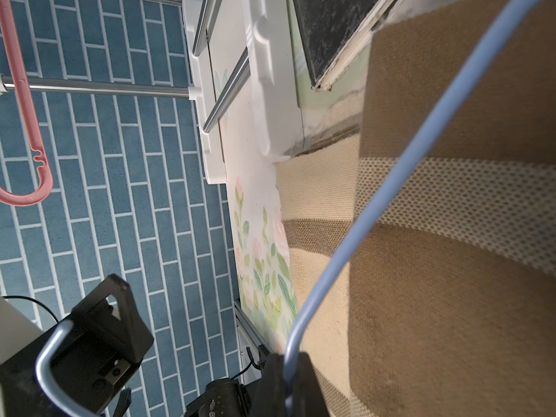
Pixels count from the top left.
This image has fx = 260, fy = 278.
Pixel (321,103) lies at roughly 25cm from the camera.
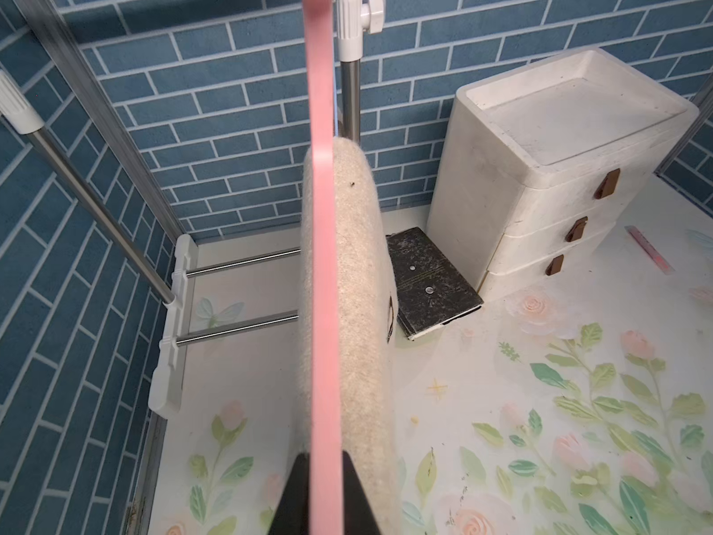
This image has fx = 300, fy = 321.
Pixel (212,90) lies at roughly 54cm from the camera.
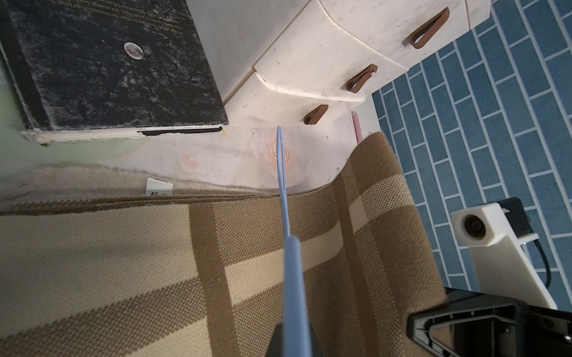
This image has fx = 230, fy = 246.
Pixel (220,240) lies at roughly 21cm from the camera.
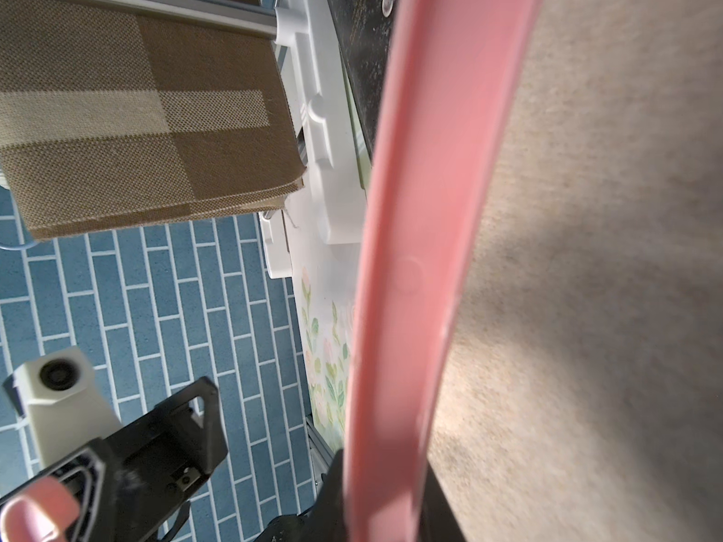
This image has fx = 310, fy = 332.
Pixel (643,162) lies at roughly 10cm from the camera.
